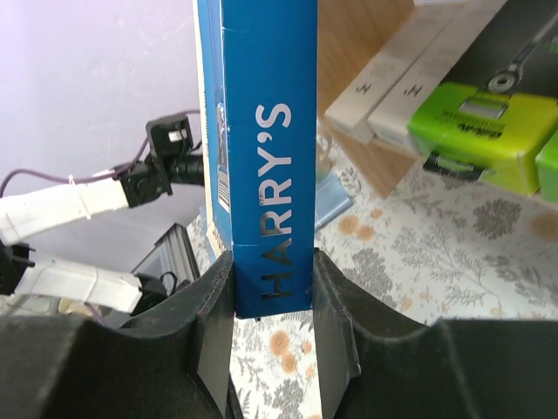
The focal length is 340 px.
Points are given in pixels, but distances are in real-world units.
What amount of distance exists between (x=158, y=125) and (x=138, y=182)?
9.9 centimetres

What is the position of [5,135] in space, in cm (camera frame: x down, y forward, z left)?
(-16.0, 70.1, 56.7)

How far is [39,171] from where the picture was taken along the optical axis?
30.10 inches

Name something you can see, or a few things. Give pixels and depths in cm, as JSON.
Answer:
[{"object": "black boxes", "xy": [475, 131], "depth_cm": 25.1}]

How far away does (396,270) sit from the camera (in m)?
0.52

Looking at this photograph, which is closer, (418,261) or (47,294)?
(418,261)

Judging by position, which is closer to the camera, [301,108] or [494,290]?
[301,108]

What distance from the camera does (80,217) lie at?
0.54 m

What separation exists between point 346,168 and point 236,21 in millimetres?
599

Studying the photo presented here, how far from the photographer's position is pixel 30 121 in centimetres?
70.3

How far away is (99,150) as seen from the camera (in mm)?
787

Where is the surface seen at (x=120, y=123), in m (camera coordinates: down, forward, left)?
(-0.203, 0.770, 0.359)

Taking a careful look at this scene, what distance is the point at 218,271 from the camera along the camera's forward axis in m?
0.11

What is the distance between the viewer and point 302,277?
0.14 metres

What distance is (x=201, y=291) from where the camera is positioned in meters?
0.10

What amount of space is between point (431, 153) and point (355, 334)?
264 mm

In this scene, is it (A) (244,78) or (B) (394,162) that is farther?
(B) (394,162)

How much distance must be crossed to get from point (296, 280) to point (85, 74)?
2.470ft
